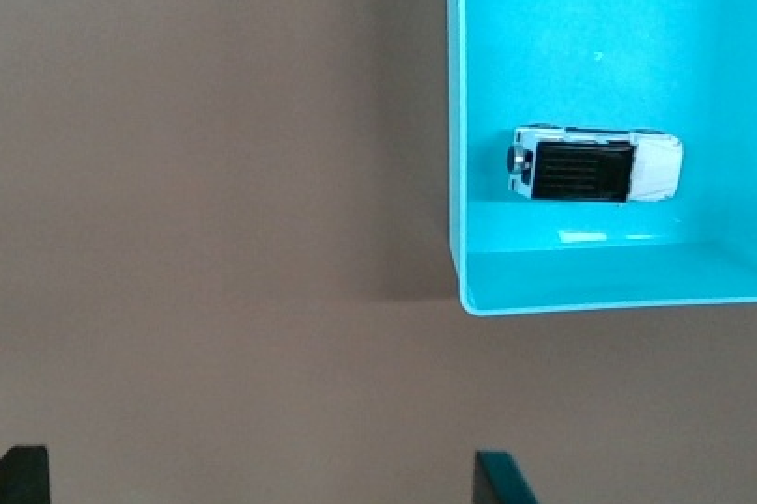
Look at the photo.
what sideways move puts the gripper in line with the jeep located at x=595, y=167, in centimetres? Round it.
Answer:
Looks like 21 cm right.
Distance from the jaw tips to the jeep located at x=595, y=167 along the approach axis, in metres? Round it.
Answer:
0.35 m forward.
